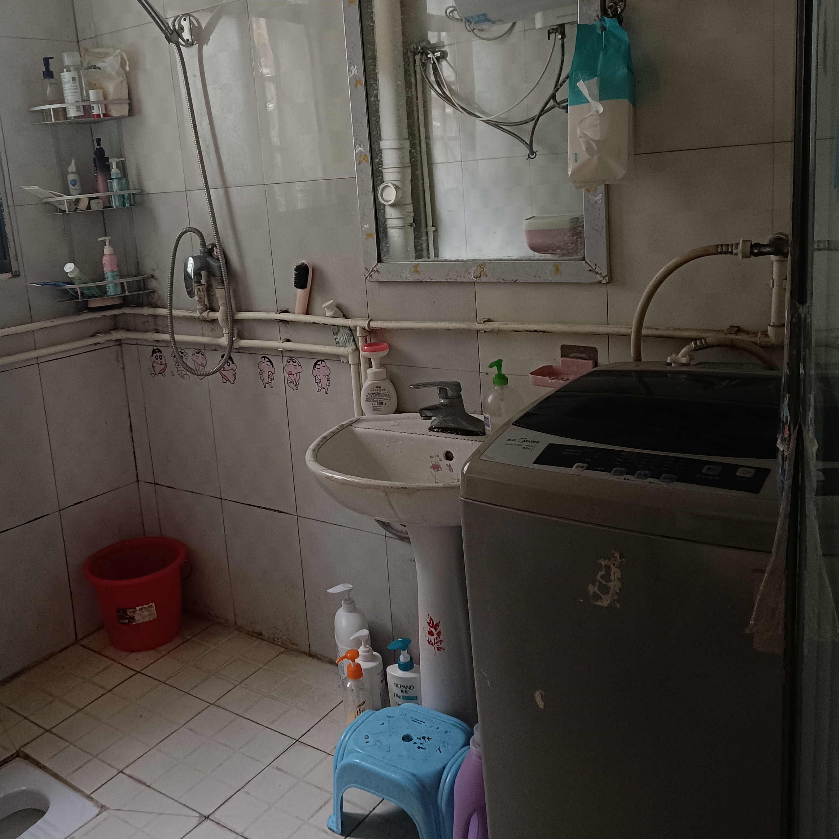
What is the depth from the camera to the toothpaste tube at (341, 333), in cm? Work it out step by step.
Edge pixels: (331, 300), (347, 348)
True span across the view ~ 12.7 cm
Apparent span = sqrt((347 - 331)**2 + (348 - 300)**2) = 51 px
Focal length ~ 920 px
Depth = focal length * true span / apparent span = 920 * 12.7 / 51 = 229.1 cm
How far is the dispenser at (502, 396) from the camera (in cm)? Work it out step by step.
Edge pixels: (500, 359), (490, 433)
True span across the view ~ 14.9 cm
Apparent span = sqrt((500 - 490)**2 + (433 - 359)**2) = 75 px
Depth = focal length * true span / apparent span = 920 * 14.9 / 75 = 182.8 cm
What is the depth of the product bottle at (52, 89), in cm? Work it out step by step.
Edge pixels: (43, 57), (58, 121)
True span across the view ~ 18.2 cm
Apparent span = sqrt((58 - 43)**2 + (121 - 57)**2) = 66 px
Depth = focal length * true span / apparent span = 920 * 18.2 / 66 = 253.7 cm
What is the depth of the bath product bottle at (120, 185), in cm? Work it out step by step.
Edge pixels: (113, 157), (122, 206)
True span across the view ~ 14.5 cm
Apparent span = sqrt((122 - 113)**2 + (206 - 157)**2) = 50 px
Depth = focal length * true span / apparent span = 920 * 14.5 / 50 = 266.8 cm
